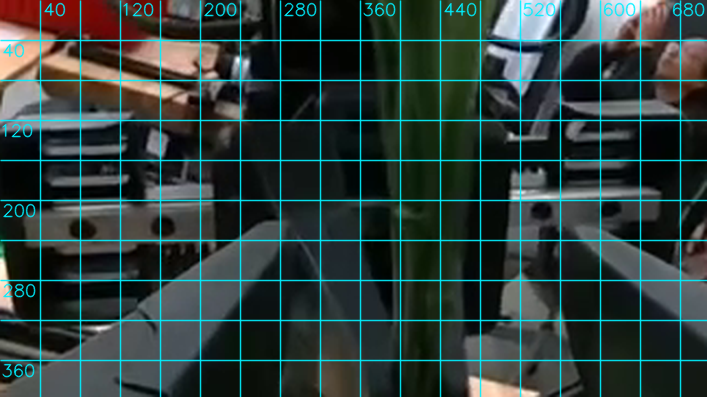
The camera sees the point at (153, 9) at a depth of 187.0 centimetres.
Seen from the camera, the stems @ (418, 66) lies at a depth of 9.2 centimetres.
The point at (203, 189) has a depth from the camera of 19.0 centimetres.
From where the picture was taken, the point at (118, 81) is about 154.9 centimetres away.
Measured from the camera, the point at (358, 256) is 13.9 centimetres away.
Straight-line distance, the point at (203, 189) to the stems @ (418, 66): 10.9 centimetres.
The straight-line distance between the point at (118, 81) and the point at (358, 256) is 152.5 centimetres.
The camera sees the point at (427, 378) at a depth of 11.3 centimetres.
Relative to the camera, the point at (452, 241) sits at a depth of 10.4 centimetres.
